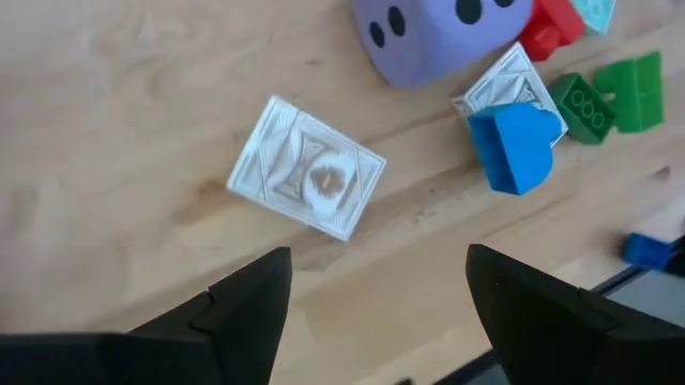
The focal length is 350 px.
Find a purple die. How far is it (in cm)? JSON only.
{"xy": [426, 36], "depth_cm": 18.1}
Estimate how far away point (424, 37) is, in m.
0.182
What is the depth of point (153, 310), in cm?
23.3
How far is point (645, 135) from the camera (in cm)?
34.3
